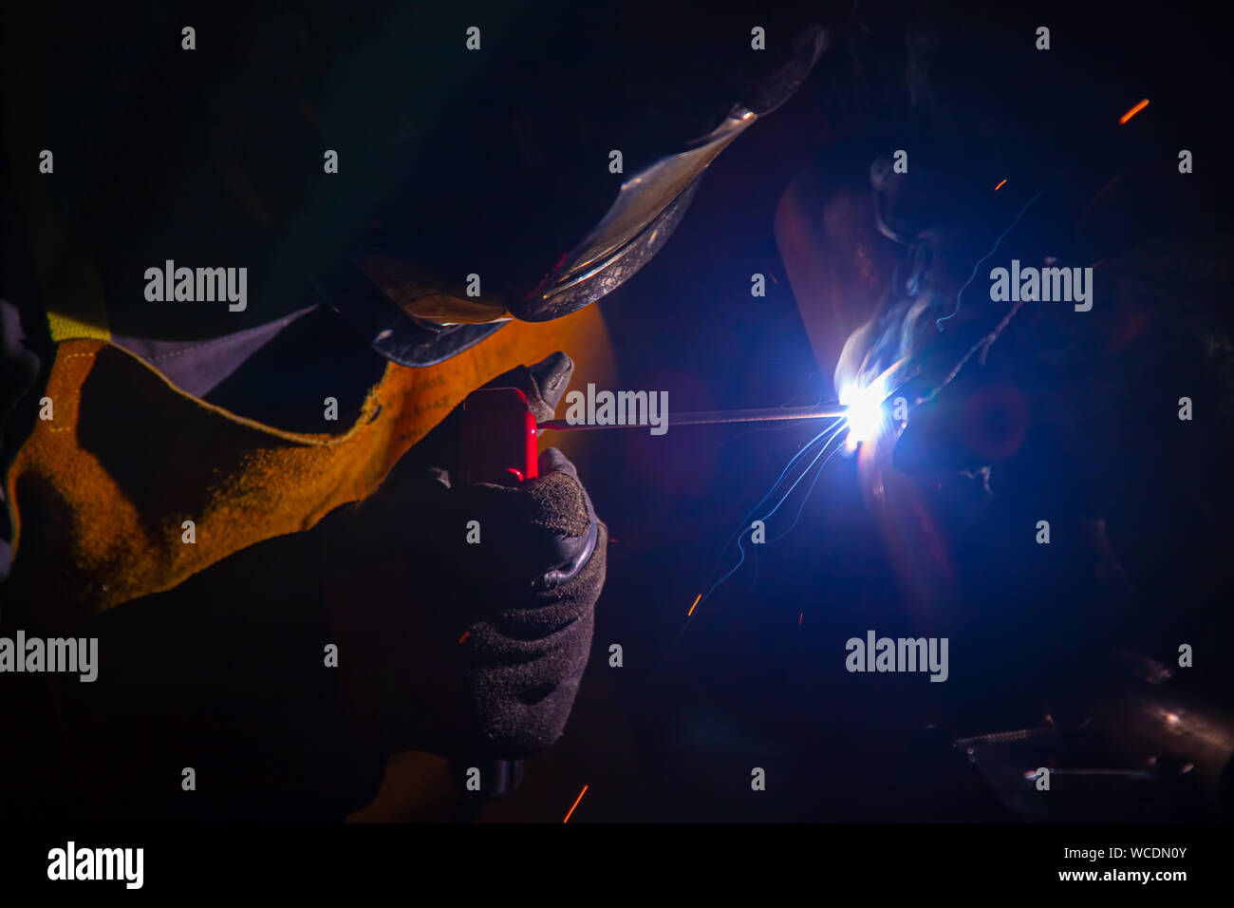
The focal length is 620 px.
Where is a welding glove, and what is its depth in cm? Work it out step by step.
Location: (486, 595)
Opposite edges: (464, 754), (516, 368)
Size in the image = √((516 − 464)² + (754 − 368)²) = 389 px
Real size ≈ 14.5 cm
Distance = focal length × real size ÷ size in the image = 620 × 14.5 ÷ 389 = 23.1 cm
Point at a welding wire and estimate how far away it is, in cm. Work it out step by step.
Location: (715, 416)
Opposite edges: (539, 426), (843, 411)
Size in the image = √((843 − 539)² + (426 − 411)²) = 304 px
Real size ≈ 12.4 cm
Distance = focal length × real size ÷ size in the image = 620 × 12.4 ÷ 304 = 25.3 cm
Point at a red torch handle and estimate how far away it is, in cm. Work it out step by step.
Location: (498, 436)
Opposite edges: (495, 388), (502, 484)
Size in the image = √((502 − 495)² + (484 − 388)²) = 96 px
Real size ≈ 3.6 cm
Distance = focal length × real size ÷ size in the image = 620 × 3.6 ÷ 96 = 23.2 cm
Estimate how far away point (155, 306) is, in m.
0.216
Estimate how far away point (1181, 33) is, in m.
0.227
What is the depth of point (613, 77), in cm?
17.7
